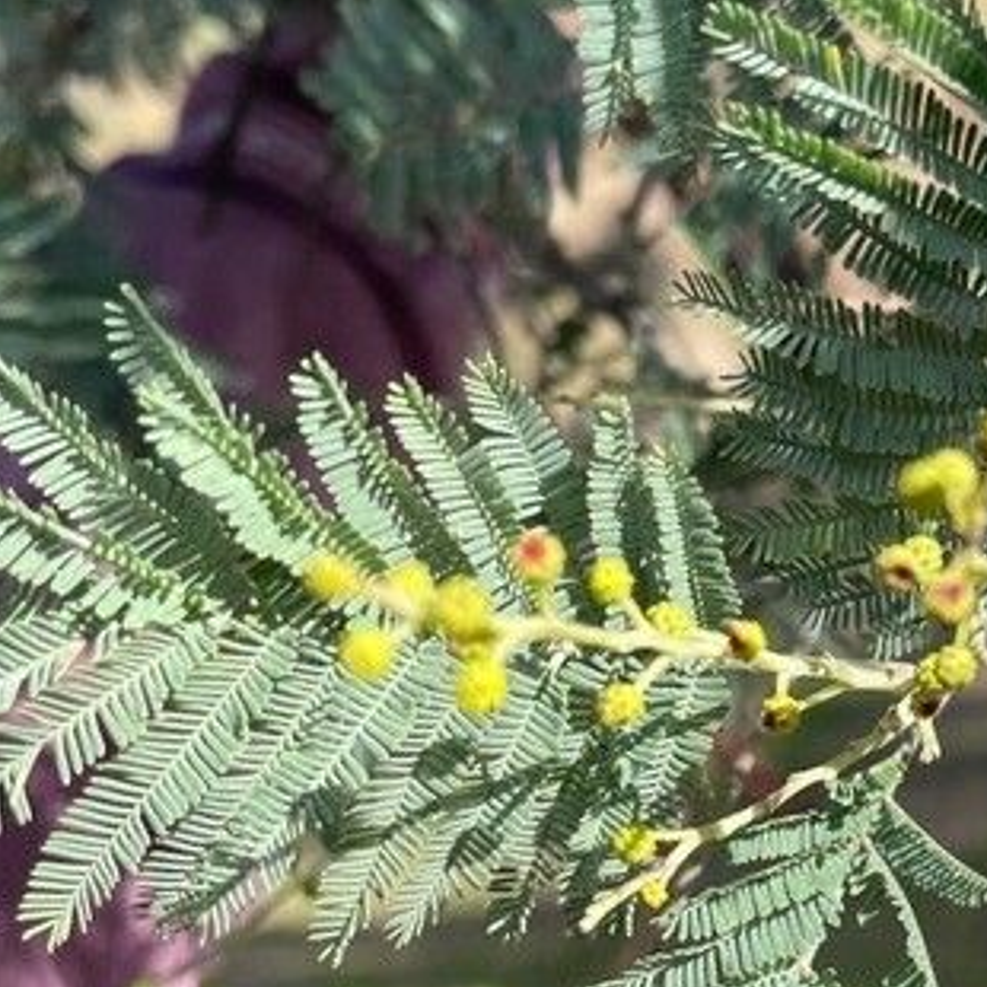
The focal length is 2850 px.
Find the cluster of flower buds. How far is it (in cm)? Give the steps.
Pixel: (507, 635)
Endpoints: (310, 590), (768, 654)
Size in pixels = √((768 - 310)² + (654 - 590)²) = 462 px
Physical size ≈ 4.8 cm
Distance = focal length · physical size / size in pixels = 2850 · 4.8 / 462 = 29.6 cm
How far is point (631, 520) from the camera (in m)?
0.33
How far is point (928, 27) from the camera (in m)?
0.31
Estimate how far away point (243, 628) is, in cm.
32.2
